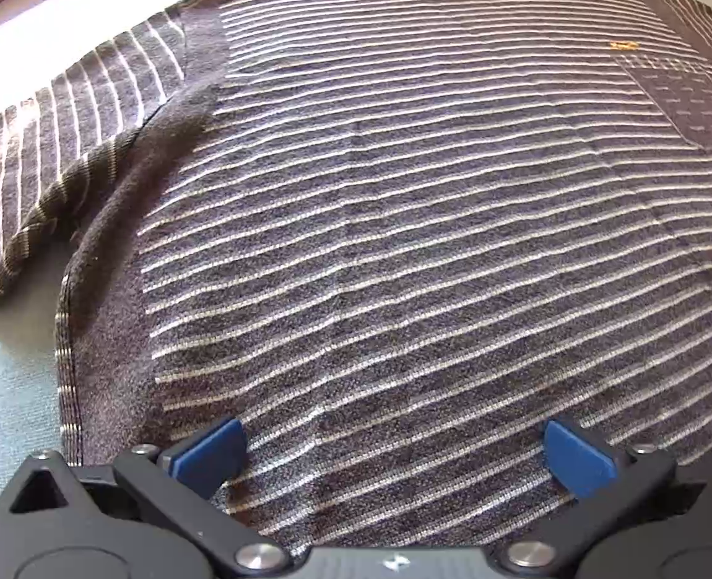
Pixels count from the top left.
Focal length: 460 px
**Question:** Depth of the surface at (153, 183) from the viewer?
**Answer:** approximately 19.7 cm

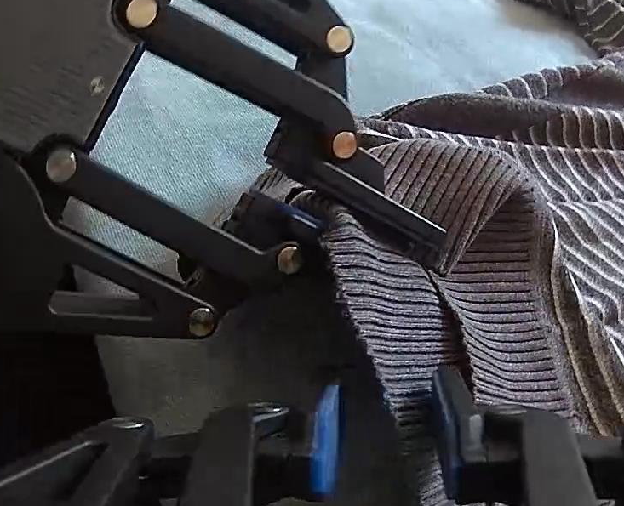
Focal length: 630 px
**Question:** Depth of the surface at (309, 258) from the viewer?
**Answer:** approximately 17.0 cm

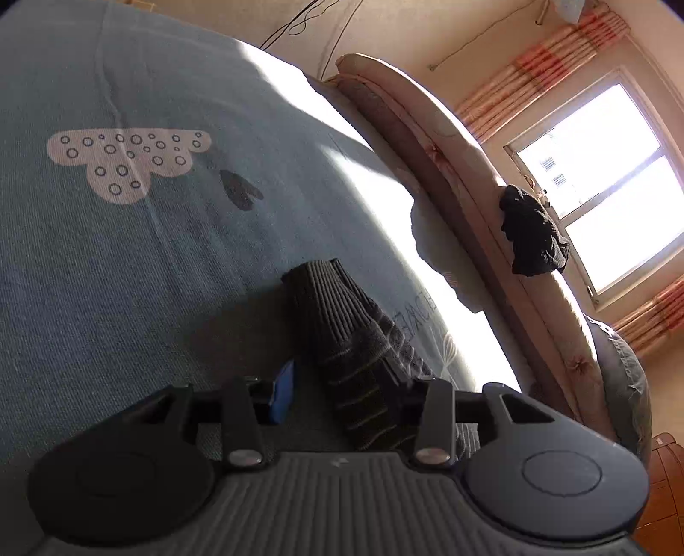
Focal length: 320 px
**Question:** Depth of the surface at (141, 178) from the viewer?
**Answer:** approximately 15.7 cm

